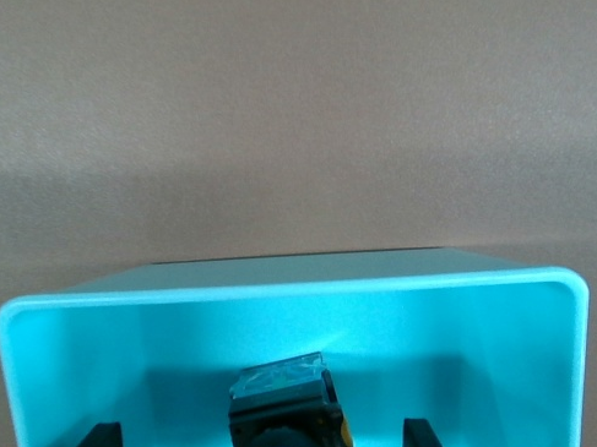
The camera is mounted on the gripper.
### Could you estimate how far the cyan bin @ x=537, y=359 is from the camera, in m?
0.132 m

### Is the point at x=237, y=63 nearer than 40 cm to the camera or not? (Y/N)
Y

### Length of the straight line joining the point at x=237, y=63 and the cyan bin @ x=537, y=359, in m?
0.140 m

